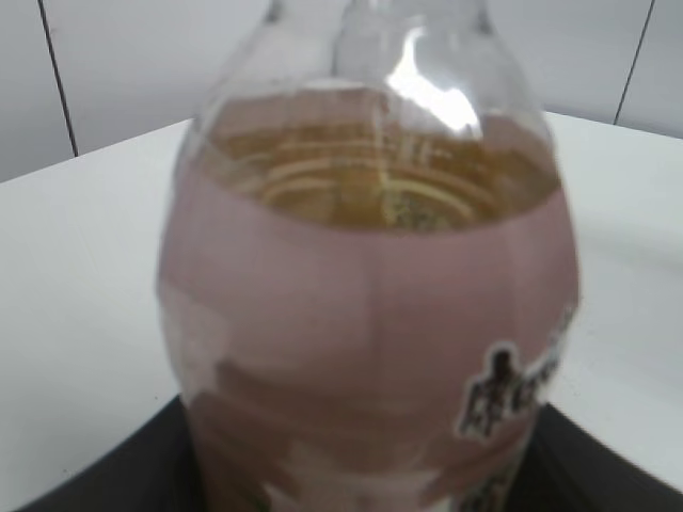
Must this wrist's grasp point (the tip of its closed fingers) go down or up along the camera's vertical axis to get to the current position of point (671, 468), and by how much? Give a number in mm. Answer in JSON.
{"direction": "down", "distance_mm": 56}

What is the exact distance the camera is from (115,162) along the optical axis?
433mm

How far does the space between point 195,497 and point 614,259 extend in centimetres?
31.8

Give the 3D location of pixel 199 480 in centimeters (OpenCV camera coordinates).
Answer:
(-2.3, 4.0, 8.7)

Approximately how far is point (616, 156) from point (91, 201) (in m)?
0.439

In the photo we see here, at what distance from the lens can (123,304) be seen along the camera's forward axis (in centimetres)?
28.3

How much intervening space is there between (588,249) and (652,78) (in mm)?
287

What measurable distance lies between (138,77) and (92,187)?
16.6 centimetres

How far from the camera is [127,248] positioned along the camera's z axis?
0.329 metres

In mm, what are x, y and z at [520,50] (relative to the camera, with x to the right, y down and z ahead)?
(200, -211, 593)

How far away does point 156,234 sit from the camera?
34.3cm

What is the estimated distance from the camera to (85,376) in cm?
24.1

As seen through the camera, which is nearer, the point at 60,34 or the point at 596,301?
the point at 596,301

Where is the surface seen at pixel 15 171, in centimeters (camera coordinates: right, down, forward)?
(-28.0, -5.8, 45.5)

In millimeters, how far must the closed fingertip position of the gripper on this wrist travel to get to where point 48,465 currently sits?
150

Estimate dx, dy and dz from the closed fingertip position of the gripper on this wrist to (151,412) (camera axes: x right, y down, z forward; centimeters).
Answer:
(-8.4, 3.9, 10.5)

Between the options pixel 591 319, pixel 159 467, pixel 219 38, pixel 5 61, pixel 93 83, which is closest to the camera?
pixel 159 467

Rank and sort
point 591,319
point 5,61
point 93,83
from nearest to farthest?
point 591,319 < point 5,61 < point 93,83

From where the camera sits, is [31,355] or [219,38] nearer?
[31,355]

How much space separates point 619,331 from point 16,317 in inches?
12.33

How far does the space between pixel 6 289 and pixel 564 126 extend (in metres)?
0.501

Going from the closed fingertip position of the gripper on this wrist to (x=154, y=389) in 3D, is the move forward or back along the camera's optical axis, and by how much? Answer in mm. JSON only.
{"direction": "forward", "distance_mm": 115}

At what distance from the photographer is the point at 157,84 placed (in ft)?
1.745

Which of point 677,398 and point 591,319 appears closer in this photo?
point 677,398

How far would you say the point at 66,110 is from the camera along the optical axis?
1.546 ft

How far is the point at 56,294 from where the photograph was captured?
28.8 centimetres

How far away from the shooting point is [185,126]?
50.6 centimetres
